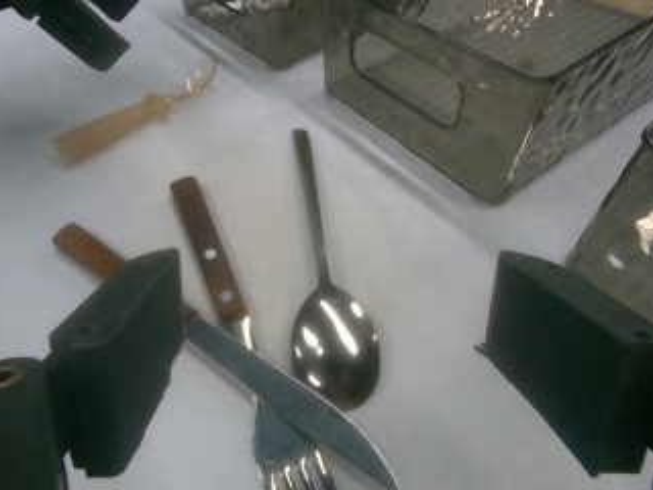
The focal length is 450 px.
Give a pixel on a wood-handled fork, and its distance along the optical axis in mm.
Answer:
(211, 266), 213 mm

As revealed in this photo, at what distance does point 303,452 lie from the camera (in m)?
0.167

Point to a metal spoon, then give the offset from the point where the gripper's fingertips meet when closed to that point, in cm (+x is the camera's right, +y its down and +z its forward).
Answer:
[327,327], offset (-0.1, 2.9, 7.7)

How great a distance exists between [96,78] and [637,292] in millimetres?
372

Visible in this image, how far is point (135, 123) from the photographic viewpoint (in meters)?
0.293

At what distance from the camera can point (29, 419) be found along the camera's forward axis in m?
0.051

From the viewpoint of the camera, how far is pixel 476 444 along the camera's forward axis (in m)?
0.173

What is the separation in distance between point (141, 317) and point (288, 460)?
115mm

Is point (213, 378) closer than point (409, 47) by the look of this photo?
Yes

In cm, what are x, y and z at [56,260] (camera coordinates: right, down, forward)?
(-14.5, 0.8, 22.7)

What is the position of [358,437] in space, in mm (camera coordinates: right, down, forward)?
(12, 72, 167)

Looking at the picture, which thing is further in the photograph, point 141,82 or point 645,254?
point 141,82

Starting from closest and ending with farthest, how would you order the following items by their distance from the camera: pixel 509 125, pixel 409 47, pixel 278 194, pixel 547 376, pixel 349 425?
1. pixel 547 376
2. pixel 349 425
3. pixel 509 125
4. pixel 409 47
5. pixel 278 194

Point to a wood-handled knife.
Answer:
(270,393)

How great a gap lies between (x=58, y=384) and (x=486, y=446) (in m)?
0.159

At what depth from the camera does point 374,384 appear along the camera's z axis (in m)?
0.183

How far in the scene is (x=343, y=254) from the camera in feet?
0.751

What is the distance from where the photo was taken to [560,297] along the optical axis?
7.9 centimetres

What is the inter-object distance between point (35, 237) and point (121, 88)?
5.74 inches

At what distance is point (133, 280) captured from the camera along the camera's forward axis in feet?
0.265
